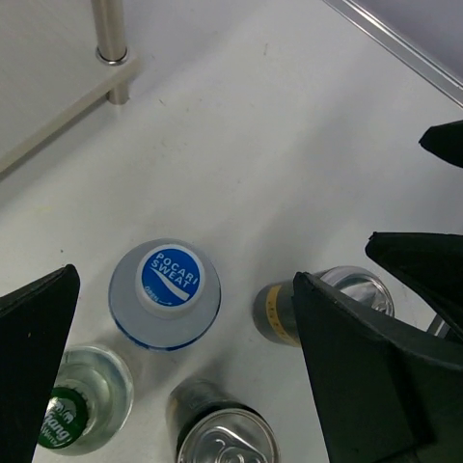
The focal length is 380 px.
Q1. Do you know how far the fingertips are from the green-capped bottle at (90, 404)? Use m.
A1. 0.09 m

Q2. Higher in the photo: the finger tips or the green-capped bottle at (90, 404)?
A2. the finger tips

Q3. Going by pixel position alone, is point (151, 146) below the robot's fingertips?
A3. no

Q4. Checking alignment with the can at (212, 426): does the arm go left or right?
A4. right

